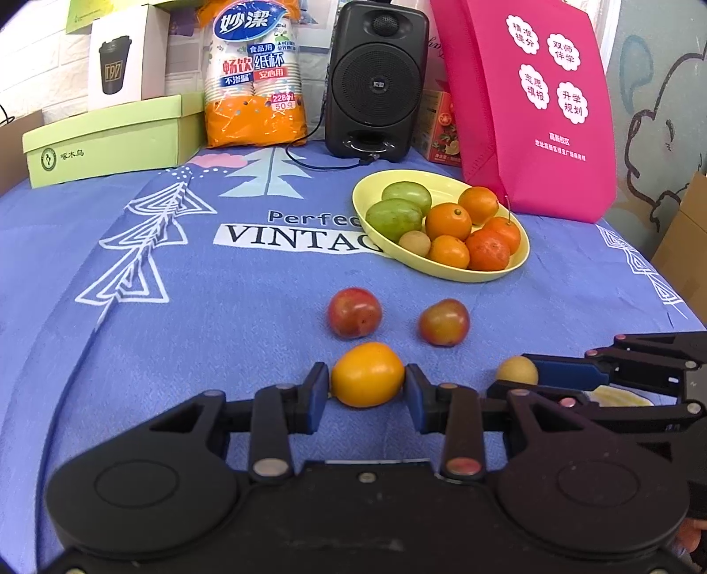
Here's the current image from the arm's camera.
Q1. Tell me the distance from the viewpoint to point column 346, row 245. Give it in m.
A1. 0.279 m

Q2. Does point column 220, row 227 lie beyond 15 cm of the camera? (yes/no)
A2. Yes

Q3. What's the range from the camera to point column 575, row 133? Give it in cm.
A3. 39.4 cm

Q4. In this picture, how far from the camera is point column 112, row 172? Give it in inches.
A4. 12.6 in

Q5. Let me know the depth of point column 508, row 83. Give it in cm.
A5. 33.7 cm

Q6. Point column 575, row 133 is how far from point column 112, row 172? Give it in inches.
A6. 26.5 in

